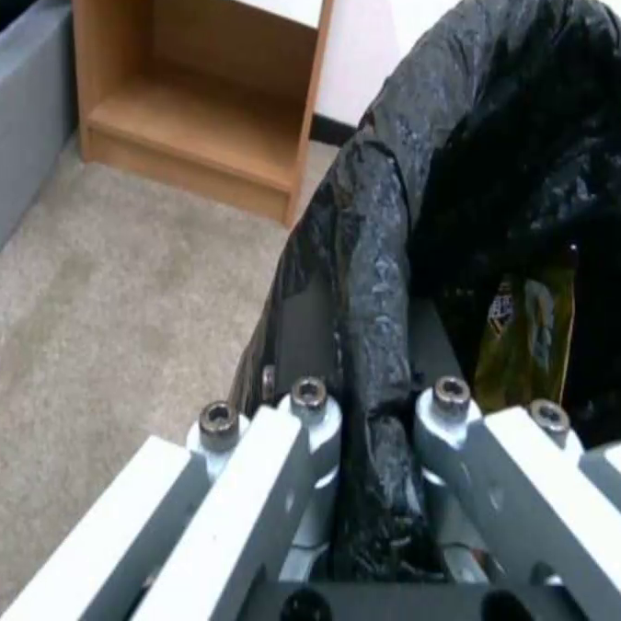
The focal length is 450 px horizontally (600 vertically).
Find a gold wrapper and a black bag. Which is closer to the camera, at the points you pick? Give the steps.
Gold wrapper: pixel (526, 327), depth ≈ 21.1 cm
Black bag: pixel (569, 125), depth ≈ 17.3 cm
Depths: 17.3 < 21.1
Answer: black bag
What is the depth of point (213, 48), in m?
1.00
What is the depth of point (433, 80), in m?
0.13
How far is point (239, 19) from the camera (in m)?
0.98
